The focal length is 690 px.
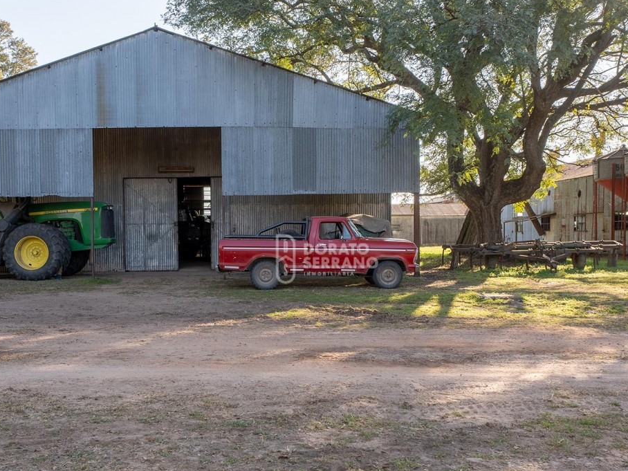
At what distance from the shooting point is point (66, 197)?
64.2 ft

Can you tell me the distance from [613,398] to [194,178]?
18.2 meters

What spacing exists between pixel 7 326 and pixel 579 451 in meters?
8.87

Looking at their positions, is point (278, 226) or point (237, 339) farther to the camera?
point (278, 226)

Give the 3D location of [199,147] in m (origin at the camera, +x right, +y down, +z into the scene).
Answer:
(-3.71, -2.85, 22.67)

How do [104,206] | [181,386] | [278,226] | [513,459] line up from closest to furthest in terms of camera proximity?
[513,459] < [181,386] < [278,226] < [104,206]

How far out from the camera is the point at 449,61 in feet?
53.9

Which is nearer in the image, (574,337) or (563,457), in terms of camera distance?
(563,457)

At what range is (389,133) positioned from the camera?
60.2 feet

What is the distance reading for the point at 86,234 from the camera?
1950cm

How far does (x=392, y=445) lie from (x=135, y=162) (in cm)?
1890

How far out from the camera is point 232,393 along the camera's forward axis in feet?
21.4

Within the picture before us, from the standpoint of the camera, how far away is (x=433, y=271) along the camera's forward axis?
830 inches

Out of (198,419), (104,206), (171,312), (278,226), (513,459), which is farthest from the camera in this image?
(104,206)

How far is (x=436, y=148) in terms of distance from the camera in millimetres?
23316

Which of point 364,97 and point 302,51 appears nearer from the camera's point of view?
point 364,97

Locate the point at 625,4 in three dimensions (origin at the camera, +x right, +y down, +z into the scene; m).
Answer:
(7.37, -5.46, 16.41)

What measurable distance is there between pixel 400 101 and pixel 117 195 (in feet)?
32.0

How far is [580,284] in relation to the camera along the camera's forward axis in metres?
16.8

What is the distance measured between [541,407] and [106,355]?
5083 mm

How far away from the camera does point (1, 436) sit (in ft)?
17.1

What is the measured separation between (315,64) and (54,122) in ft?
32.6

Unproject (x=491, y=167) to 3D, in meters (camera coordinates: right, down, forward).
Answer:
(5.69, -2.17, 22.17)
